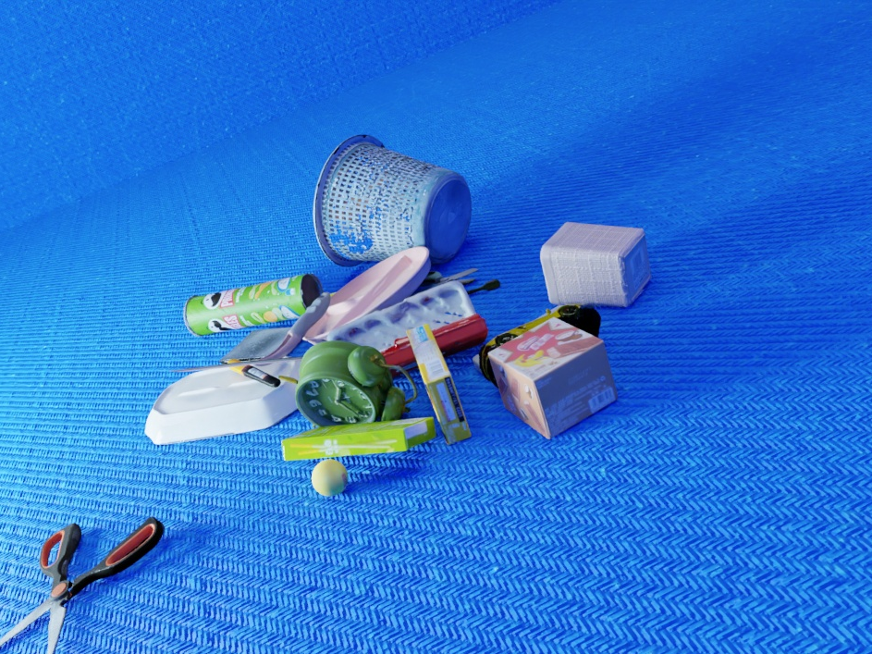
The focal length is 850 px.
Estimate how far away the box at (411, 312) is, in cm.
110.8
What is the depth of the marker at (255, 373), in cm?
116.9
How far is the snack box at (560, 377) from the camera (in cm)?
92.6
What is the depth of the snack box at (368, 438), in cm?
96.3
